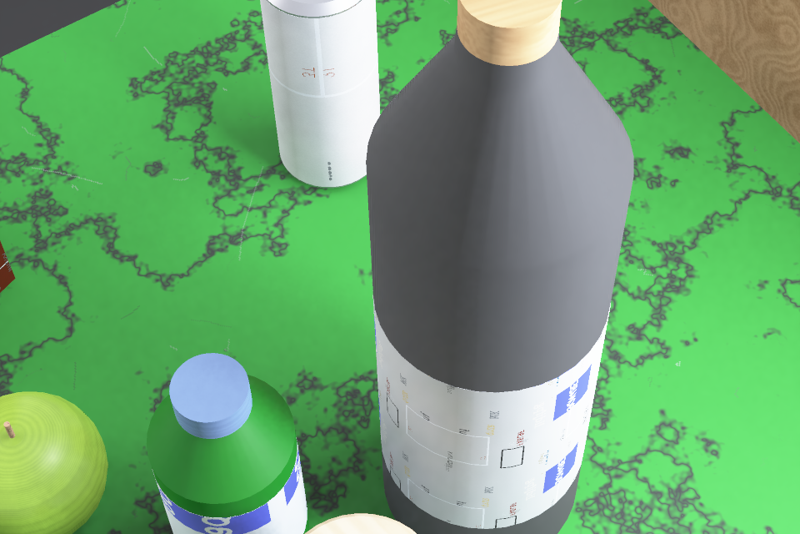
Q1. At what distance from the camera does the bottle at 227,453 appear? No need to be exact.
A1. around 58 cm

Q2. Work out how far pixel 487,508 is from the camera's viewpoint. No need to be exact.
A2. around 62 cm

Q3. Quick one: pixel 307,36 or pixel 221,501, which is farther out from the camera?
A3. pixel 307,36

